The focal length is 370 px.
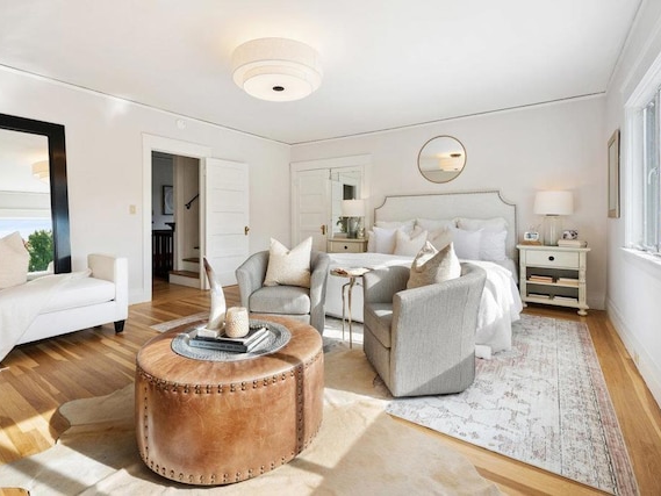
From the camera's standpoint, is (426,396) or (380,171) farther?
(380,171)

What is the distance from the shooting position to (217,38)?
114 inches

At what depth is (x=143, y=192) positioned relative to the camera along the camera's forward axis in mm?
4580

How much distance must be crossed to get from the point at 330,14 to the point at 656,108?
2.39 meters

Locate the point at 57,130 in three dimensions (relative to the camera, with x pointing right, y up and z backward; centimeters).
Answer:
(-290, 125, -378)

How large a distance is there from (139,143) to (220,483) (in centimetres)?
432

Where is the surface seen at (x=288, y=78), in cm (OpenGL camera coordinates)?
(-33, 134, -287)

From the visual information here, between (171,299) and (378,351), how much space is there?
3569 millimetres

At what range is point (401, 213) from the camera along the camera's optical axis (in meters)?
5.64

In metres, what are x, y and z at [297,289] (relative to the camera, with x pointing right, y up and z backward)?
(-0.29, -0.36, -3.17)

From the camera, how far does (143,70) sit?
350cm

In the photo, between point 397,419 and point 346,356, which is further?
point 346,356

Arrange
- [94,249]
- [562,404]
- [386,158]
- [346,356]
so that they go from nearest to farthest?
[562,404]
[346,356]
[94,249]
[386,158]

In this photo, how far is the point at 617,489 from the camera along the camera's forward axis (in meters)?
1.47

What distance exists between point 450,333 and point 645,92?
7.97ft

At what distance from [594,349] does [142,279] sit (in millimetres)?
4863

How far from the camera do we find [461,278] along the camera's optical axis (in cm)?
220

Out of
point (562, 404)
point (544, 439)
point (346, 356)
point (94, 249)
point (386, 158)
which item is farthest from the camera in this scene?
point (386, 158)

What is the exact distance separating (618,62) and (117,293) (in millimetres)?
5161

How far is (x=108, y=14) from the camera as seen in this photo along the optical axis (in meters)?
2.56

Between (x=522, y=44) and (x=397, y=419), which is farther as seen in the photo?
(x=522, y=44)

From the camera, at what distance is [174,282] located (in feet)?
20.4

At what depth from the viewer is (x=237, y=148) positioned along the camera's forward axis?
232 inches
